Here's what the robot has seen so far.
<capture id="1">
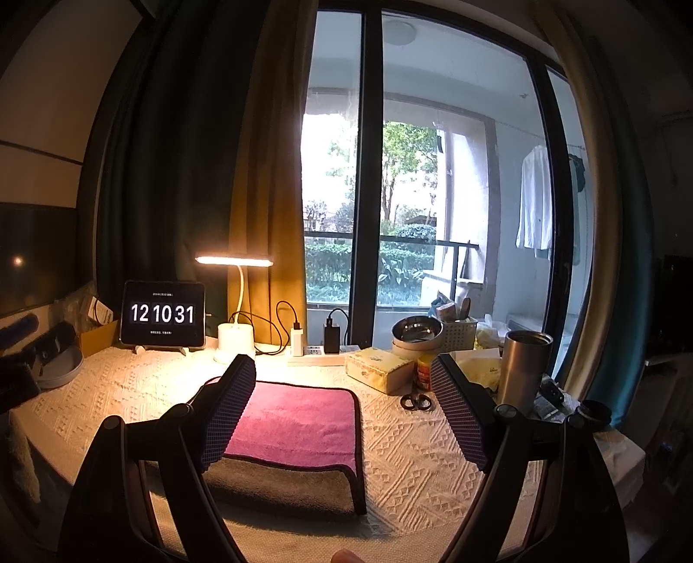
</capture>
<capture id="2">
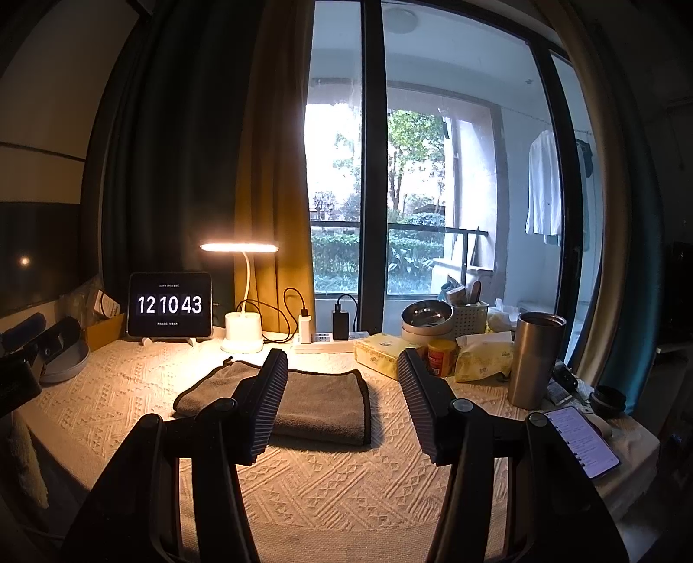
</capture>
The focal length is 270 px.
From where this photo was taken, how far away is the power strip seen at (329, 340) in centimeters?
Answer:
62.5
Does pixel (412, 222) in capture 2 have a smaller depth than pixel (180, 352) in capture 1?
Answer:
no
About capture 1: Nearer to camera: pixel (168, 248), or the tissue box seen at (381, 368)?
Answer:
tissue box seen at (381, 368)
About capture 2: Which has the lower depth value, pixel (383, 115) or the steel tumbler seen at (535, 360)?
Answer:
steel tumbler seen at (535, 360)
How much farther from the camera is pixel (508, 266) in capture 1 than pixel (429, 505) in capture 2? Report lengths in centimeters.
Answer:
184.4
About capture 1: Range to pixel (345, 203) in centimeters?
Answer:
82.8
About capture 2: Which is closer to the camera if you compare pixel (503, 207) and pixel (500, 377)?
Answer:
pixel (500, 377)
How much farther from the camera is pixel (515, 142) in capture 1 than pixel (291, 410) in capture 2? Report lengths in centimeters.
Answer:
131.6
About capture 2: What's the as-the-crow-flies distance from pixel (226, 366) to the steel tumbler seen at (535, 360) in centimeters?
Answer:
56.0
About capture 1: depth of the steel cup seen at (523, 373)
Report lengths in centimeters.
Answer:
33.5
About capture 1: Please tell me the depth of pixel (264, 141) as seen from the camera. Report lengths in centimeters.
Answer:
57.7
